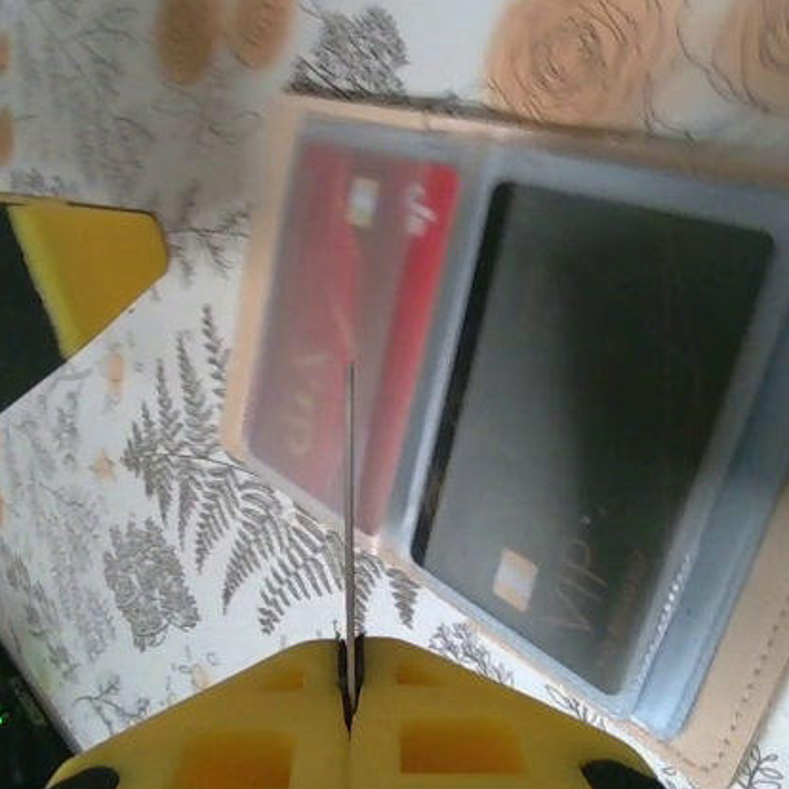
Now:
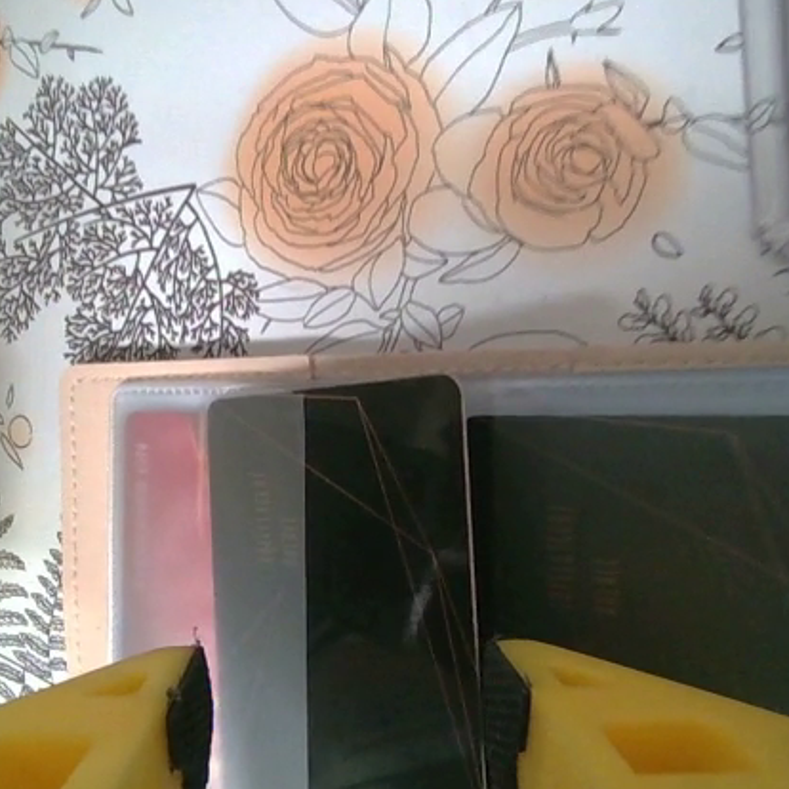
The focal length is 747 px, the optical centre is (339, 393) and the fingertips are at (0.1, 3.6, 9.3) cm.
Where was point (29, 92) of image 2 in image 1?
[315, 31]
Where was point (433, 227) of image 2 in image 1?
[677, 106]
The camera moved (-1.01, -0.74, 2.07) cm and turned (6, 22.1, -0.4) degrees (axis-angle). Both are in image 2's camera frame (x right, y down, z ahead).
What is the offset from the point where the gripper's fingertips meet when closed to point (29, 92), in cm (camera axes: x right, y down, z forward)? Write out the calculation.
In image 1: (315, 31)
Lens distortion: small, but the shift is too small to rely on once the turn is undone
Estimated depth ≈ 16.7 cm
Right of the camera = (x - centre x) × depth / focal length = (29 - 339) × 16.7 / 747 = -6.9 cm
Down from the camera = (y - centre y) × depth / focal length = (92 - 393) × 16.7 / 747 = -6.7 cm
From the fingertips = (right, down, depth) - fingertips = (-6.9, -6.7, 16.7) - (0.1, 3.6, 9.3) = (-7.0, -10.3, 7.4) cm
Between the fingers? no
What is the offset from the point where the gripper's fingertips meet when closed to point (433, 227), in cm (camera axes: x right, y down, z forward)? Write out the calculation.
In image 1: (677, 106)
Lens distortion: small
Without the rotation = (677, 106) rotated by (-6, -22.1, 0.4) degrees = (364, 215)
Disparity in x = 364 - 433 = -69 px
Pixels from centre = 364 - 339 = 25 px
Depth = (focal length × move right - pixels from centre × move ahead) / disparity = (747 × (-1.01) - 25 × 2.07) / (-69) = (-754.47 - 51.75) / (-69) = -806.22 / (-69) = 11.7 cm
Right of the camera = (x - centre x) × depth / focal length = (433 - 339) × 11.7 / 747 = 1.5 cm
Down from the camera = (y - centre y) × depth / focal length = (227 - 393) × 11.7 / 747 = -2.6 cm
From the fingertips = (right, down, depth) - fingertips = (1.5, -2.6, 11.7) - (0.1, 3.6, 9.3) = (1.4, -6.2, 2.4) cm
Between the fingers? no
